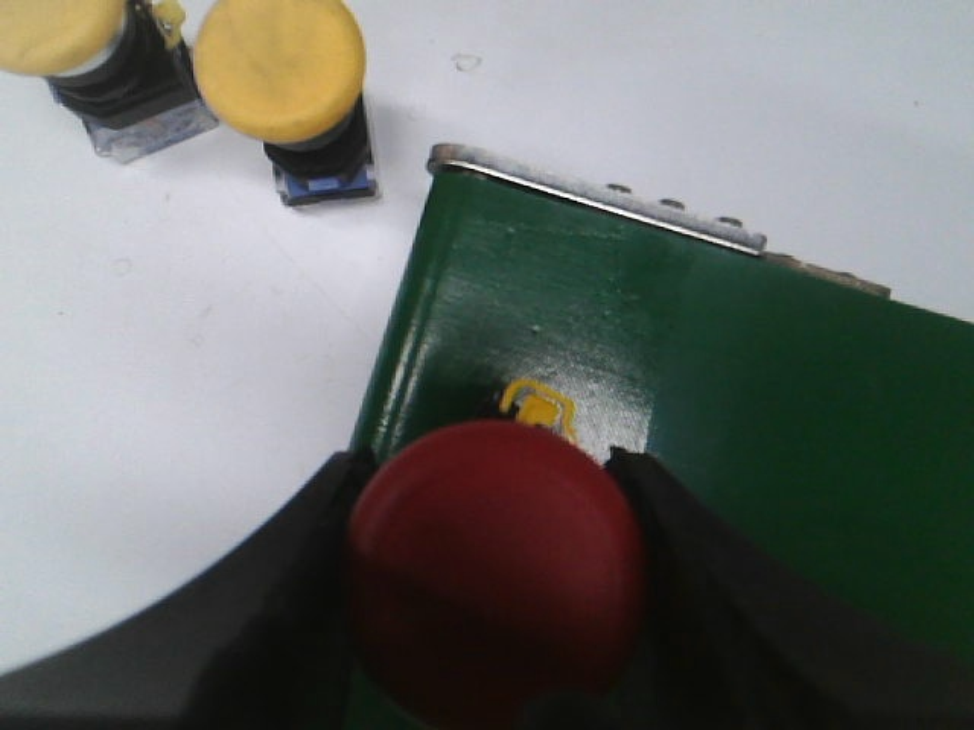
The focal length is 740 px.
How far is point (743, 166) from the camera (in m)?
0.252
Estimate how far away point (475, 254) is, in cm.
17.3
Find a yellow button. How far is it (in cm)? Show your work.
Location: (279, 61)
Edges: (197, 72), (362, 72)
Span in pixels = 362 - 197 = 165 px
Physical span ~ 3.7 cm
Distance from the camera = focal length * physical span / span in pixels = 740 * 3.7 / 165 = 16.6 cm
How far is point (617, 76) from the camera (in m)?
0.252
